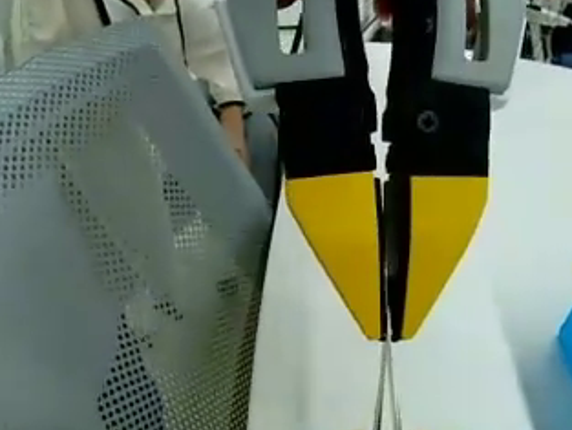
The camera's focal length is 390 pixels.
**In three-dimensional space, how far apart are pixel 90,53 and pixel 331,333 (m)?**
0.190 metres.

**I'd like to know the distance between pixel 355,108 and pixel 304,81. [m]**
0.014 metres.

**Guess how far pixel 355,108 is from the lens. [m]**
0.088 metres.

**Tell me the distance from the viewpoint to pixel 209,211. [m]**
0.225 metres.

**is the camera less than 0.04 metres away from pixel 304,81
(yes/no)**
No.

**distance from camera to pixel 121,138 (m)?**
0.185 metres.

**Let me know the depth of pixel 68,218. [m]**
0.159 metres.

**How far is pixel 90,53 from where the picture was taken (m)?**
0.171 metres.

